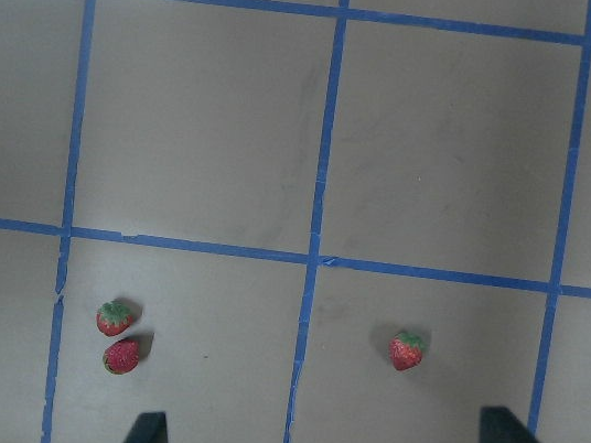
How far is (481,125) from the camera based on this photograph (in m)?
0.498

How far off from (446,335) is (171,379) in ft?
0.896

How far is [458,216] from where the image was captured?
0.499 m

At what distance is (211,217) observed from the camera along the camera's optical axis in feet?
1.629

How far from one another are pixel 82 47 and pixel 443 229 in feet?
1.282

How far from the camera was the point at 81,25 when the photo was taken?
49.3cm

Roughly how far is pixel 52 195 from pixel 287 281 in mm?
244

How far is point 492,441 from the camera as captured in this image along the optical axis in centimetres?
13.6

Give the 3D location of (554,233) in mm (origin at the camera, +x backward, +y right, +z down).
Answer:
(-500, 249, 11)

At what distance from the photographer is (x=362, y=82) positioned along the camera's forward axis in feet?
1.628

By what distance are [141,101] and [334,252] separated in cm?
23.7

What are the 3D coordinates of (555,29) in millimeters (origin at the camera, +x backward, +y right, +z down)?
(-497, 246, -183)

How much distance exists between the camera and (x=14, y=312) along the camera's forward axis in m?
0.495

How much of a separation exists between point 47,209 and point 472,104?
42.3 centimetres

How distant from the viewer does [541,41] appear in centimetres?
49.7

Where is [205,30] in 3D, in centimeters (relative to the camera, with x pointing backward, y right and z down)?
(-49.4, -8.6, -18.3)

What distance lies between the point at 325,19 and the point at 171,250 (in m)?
0.267

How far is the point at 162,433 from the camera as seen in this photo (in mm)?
137
